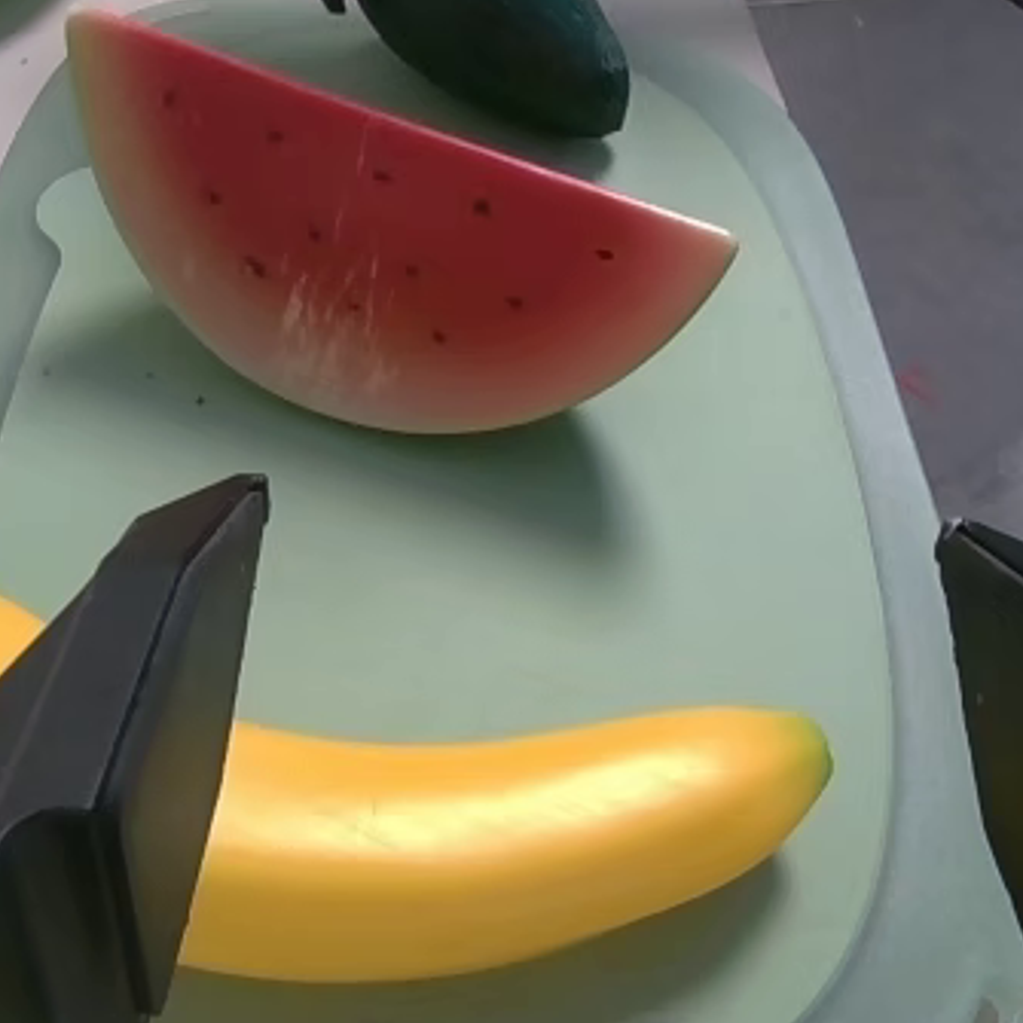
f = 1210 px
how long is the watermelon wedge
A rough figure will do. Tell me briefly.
At full length, the watermelon wedge measures close to 12 cm.
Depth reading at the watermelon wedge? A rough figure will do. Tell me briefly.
From the viewpoint of this photo, the watermelon wedge is 24 cm away.
